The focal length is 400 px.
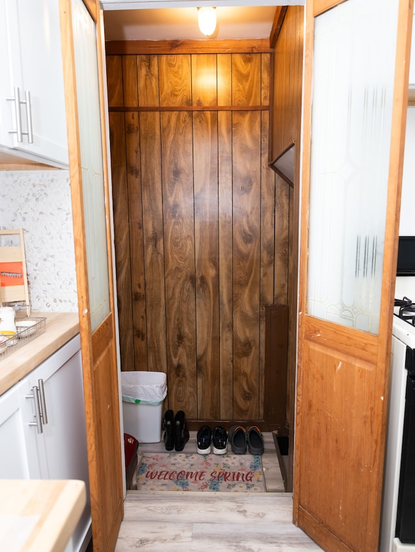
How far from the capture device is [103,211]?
61.1 inches

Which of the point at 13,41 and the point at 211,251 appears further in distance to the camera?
the point at 211,251

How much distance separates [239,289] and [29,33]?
198cm

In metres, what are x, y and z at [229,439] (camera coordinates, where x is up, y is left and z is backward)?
(-1.15, -0.15, -2.83)

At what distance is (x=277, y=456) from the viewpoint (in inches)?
103

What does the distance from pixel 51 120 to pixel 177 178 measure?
4.67 feet

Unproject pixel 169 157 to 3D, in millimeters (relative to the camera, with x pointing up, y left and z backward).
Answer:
(813, 260, -2762)

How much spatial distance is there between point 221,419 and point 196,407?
20 centimetres

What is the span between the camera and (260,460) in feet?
8.54

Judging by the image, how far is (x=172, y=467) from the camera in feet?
8.40

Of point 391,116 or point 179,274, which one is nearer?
point 391,116

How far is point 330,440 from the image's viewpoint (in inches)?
58.7

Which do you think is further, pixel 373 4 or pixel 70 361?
pixel 70 361

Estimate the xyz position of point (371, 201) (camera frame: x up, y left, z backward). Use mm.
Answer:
(245, -542, -1327)

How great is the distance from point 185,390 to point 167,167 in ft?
5.28

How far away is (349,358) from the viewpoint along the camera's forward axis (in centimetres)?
140

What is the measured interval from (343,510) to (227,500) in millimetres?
591

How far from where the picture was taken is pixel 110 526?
1495mm

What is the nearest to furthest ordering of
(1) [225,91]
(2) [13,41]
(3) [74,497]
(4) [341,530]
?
(3) [74,497]
(2) [13,41]
(4) [341,530]
(1) [225,91]

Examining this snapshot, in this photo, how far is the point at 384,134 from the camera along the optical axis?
126 centimetres

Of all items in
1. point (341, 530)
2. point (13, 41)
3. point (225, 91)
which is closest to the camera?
point (13, 41)

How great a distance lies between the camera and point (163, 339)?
9.64 feet

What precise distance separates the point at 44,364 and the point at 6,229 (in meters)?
0.69
